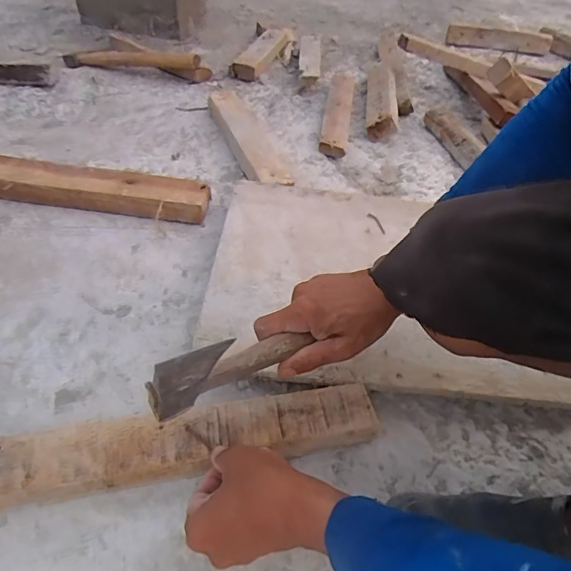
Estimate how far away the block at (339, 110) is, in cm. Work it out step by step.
Edges: (345, 71), (331, 157)
Physical span ≈ 19.2 cm
Apparent span = √((345 − 331)² + (157 − 71)²) = 87 px
Focal length ≈ 460 px
Distance = focal length × physical span ÷ apparent span = 460 × 19.2 ÷ 87 = 101.5 cm
